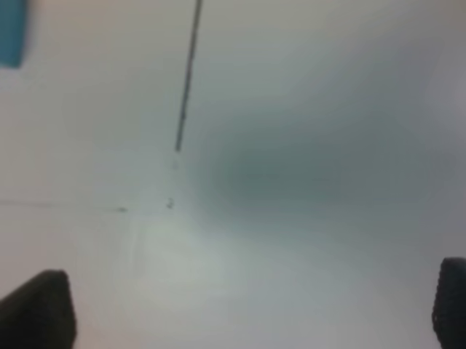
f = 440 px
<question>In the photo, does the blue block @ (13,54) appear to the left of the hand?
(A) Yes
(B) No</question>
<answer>A</answer>
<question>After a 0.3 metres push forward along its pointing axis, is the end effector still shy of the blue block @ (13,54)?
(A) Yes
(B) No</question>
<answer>B</answer>
